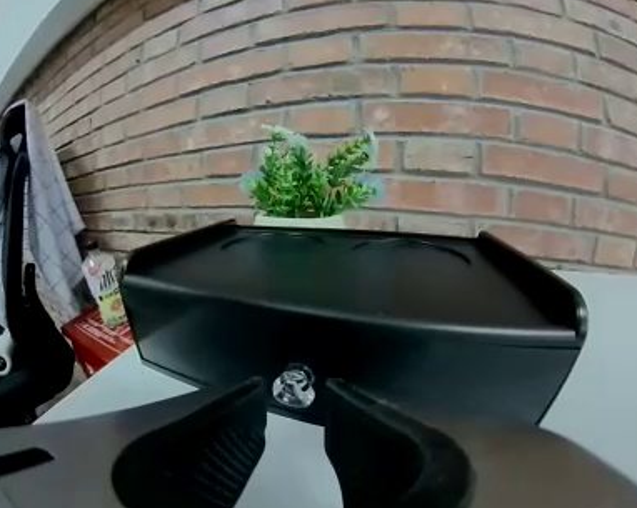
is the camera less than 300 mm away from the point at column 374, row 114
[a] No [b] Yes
[a] No

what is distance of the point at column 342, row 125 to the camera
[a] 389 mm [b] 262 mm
[a] 389 mm

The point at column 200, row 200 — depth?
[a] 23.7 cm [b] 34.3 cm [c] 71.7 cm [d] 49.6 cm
[d] 49.6 cm

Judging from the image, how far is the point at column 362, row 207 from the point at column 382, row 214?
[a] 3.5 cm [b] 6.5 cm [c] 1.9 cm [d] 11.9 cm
[a] 3.5 cm

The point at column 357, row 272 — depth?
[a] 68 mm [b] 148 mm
[b] 148 mm

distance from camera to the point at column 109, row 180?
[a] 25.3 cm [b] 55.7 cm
[b] 55.7 cm

